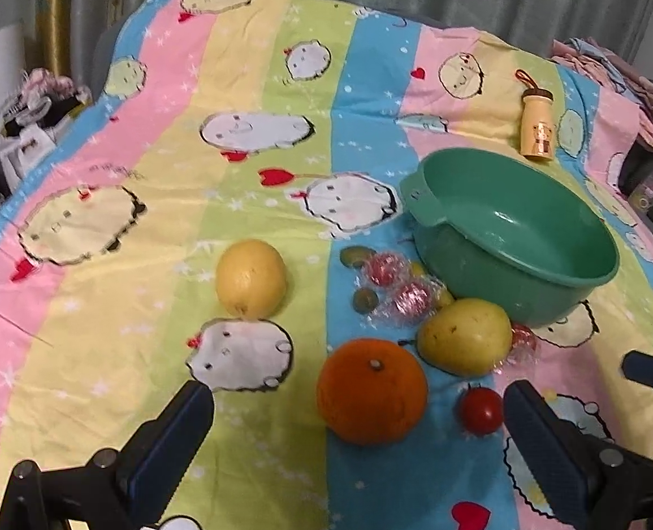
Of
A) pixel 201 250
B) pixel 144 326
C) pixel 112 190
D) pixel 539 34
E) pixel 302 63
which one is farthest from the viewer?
pixel 539 34

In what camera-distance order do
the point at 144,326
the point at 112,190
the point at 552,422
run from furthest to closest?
the point at 112,190 > the point at 144,326 > the point at 552,422

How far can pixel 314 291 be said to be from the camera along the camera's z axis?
0.272 meters

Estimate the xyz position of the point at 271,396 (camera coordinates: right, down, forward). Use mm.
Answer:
(-35, 81, 203)

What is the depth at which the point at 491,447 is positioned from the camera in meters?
0.183

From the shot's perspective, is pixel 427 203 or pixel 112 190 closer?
pixel 427 203

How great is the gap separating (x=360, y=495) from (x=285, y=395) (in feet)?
0.253

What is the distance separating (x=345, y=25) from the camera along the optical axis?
0.505 m

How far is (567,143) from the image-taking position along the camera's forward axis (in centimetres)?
58.9

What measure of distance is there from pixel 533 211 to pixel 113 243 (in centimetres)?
44.4

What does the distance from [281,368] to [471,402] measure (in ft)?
0.407

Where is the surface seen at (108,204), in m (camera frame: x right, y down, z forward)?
(-0.237, -0.067, 0.318)

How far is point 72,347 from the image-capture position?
20.6cm

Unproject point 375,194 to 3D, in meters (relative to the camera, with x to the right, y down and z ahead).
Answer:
(0.053, -0.080, 0.380)

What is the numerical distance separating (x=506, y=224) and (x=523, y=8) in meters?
1.029

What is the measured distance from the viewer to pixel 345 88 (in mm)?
554

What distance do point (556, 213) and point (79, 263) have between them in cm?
49.1

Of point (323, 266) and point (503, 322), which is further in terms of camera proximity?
point (323, 266)

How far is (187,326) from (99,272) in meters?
0.109

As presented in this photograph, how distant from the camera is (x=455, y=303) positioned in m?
0.220

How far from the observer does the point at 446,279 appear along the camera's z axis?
10.36 inches

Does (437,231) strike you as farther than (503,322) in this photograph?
Yes

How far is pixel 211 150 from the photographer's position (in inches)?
16.36
